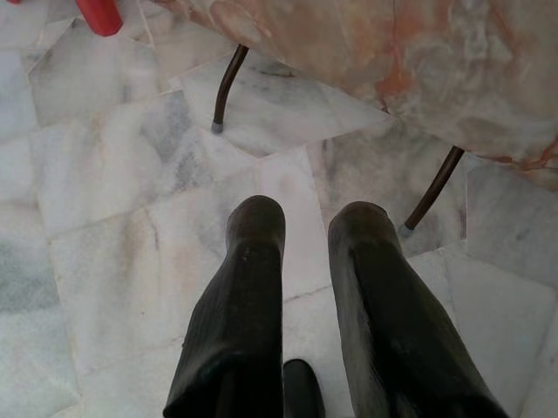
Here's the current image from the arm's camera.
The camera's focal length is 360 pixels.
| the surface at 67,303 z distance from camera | 67 cm |
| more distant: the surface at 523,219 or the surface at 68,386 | the surface at 523,219 |
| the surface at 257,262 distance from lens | 7 cm |
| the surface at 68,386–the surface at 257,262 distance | 72 cm |
